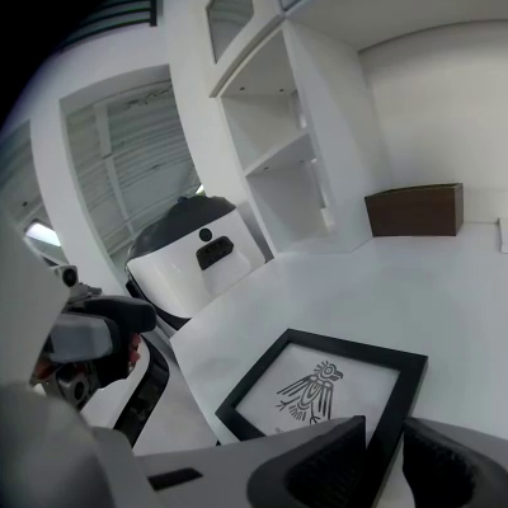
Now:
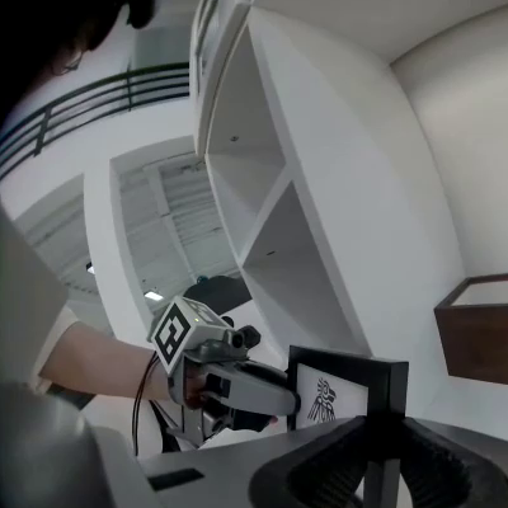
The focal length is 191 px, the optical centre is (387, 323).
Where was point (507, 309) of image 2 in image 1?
[396, 194]
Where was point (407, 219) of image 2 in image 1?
[355, 153]
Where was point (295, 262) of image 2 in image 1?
[279, 176]
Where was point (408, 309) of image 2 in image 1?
[352, 192]
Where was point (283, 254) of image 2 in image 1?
[273, 170]
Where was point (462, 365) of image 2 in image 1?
[380, 229]
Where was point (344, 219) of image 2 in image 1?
[330, 150]
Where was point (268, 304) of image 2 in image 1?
[262, 202]
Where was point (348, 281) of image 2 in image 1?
[330, 173]
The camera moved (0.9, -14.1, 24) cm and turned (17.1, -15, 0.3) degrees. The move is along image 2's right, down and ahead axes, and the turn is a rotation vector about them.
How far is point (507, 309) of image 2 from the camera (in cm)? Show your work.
Same point in image 1: (396, 194)
Lens distortion: too large to triangulate
Depth: about 15.7 cm
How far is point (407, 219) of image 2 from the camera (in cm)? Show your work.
Same point in image 1: (355, 153)
Lens distortion: too large to triangulate
Depth: about 17.7 cm
